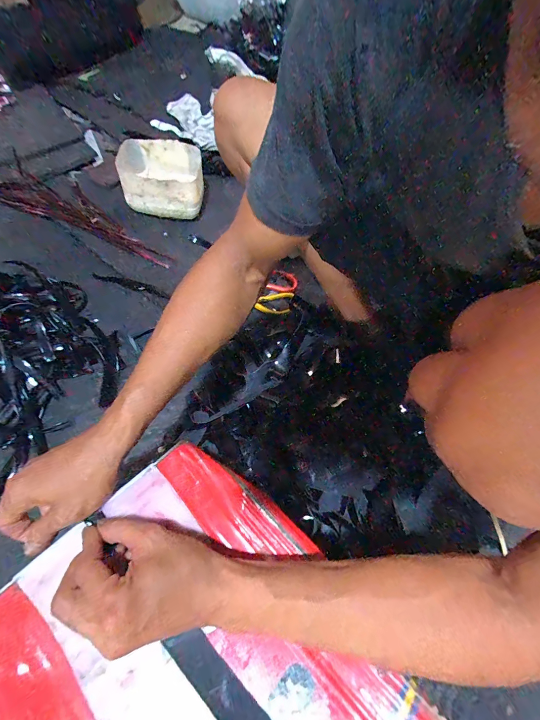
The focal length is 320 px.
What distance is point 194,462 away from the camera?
330mm

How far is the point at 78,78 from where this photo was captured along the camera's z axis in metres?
0.75

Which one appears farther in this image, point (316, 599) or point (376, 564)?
point (376, 564)

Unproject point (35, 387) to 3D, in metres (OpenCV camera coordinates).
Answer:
(-0.408, 0.048, 0.549)

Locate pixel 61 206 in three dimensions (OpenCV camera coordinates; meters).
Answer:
(-0.476, -0.352, 0.719)

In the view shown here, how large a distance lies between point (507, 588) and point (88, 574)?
308 mm

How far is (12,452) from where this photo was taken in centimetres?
52.8

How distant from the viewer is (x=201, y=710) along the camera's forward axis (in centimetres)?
25.1

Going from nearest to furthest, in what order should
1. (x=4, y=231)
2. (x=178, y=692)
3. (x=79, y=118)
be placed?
(x=178, y=692)
(x=4, y=231)
(x=79, y=118)

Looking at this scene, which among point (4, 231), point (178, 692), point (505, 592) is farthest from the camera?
point (4, 231)

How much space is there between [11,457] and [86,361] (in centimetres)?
19.4

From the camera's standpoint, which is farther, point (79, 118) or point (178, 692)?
point (79, 118)

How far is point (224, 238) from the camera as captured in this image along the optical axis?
34.4 cm

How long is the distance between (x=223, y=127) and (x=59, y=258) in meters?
0.41

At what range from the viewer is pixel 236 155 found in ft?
1.56

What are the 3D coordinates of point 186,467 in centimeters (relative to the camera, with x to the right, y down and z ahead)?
(-8.7, 11.2, 32.6)

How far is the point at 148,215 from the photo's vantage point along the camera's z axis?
0.75m

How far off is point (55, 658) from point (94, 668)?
0.03 metres

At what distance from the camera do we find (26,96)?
90.2 cm

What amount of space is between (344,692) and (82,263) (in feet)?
2.50

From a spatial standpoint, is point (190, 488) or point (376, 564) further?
point (190, 488)

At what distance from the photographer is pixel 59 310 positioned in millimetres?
626

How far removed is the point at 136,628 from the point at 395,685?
0.21 m
